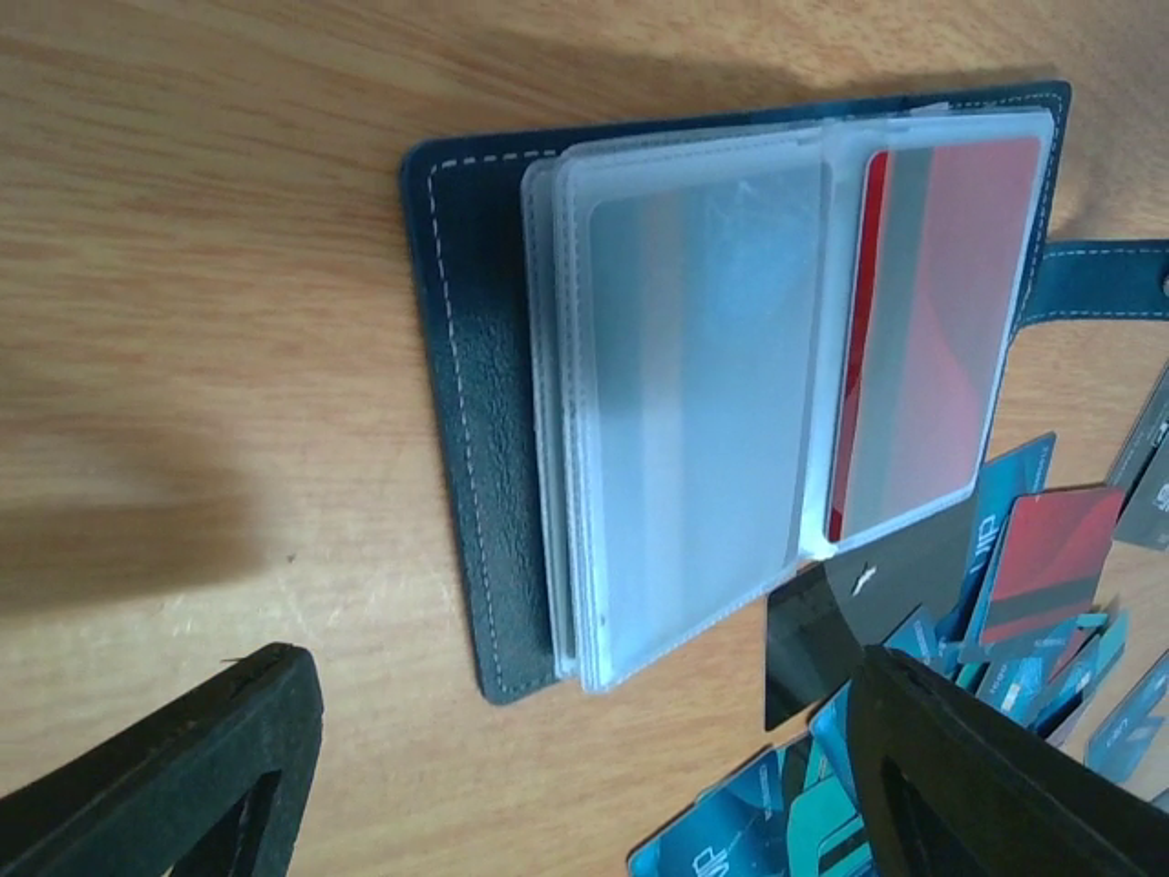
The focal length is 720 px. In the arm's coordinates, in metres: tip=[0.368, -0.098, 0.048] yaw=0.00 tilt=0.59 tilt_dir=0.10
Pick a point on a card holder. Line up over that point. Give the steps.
Card holder: pixel (461, 183)
Where the gripper would land: (464, 557)
Offset right in the picture ≈ 0.002 m
Offset up in the picture ≈ 0.062 m
Picture right, in the arm's axes = (cos(yaw), sin(yaw)) = (cos(0.00), sin(0.00)) = (1.000, 0.000)
Picture up, in the arm's axes = (-sin(yaw), cos(yaw)) = (0.000, 1.000)
Move = offset right * picture right + offset up * picture up = 0.002 * (1.000, 0.000) + 0.062 * (0.000, 1.000) = (0.002, 0.062) m
New position = tip + move = (0.368, -0.098) + (0.002, 0.062) = (0.370, -0.036) m
Distance to move = sqrt(0.002^2 + 0.062^2) = 0.062 m
Lined up before the move (within 0.02 m)? 0.062 >= 0.02, so no
